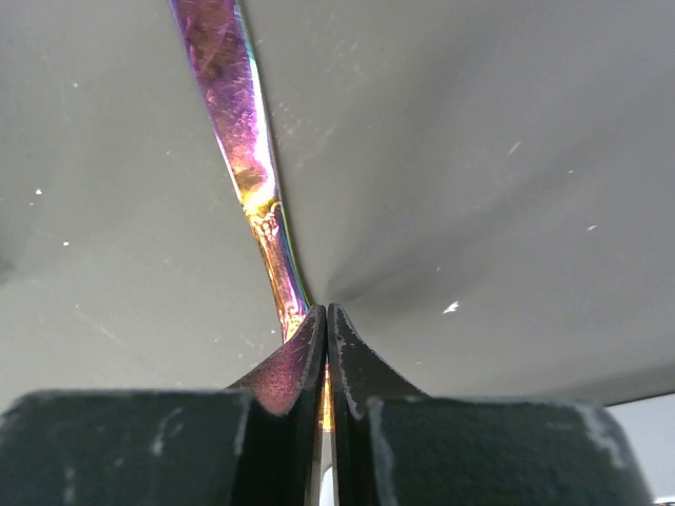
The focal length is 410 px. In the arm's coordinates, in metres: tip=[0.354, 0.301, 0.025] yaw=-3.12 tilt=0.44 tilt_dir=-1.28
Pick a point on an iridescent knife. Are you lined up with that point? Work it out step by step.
Iridescent knife: pixel (212, 26)
Spot straight below the gripper: (329, 303)
Offset right in the image ≈ -0.033 m
Offset up in the image ≈ 0.091 m
Image right, in the arm's axes = (cos(yaw), sin(yaw)) = (cos(-3.12), sin(-3.12)) = (-1.000, -0.022)
Image up, in the arm's axes = (-sin(yaw), cos(yaw)) = (0.022, -1.000)
Move = offset right · image right + offset up · image up = -0.033 · (-1.000, -0.022) + 0.091 · (0.022, -1.000) = (0.035, -0.090) m
New position = tip + move = (0.354, 0.301) + (0.035, -0.090) = (0.389, 0.211) m
Distance to move = √(0.035² + (-0.090)²) = 0.097 m
Lined up (within 0.02 m)? 0.097 ≥ 0.02, so no
